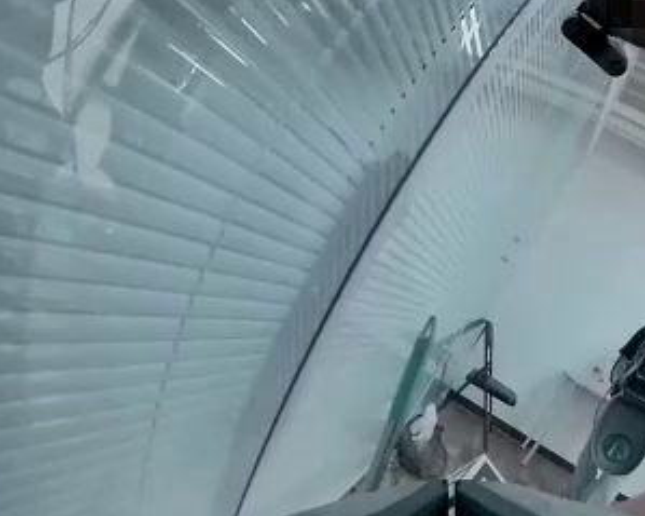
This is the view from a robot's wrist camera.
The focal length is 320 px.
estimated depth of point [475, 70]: 39 cm
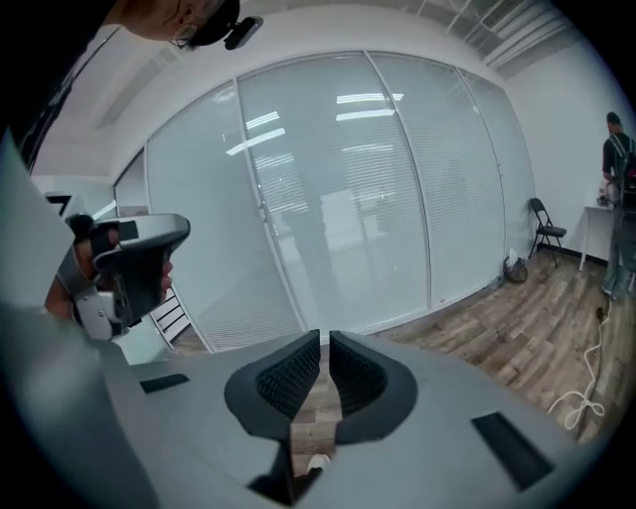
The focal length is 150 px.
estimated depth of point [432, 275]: 101 cm
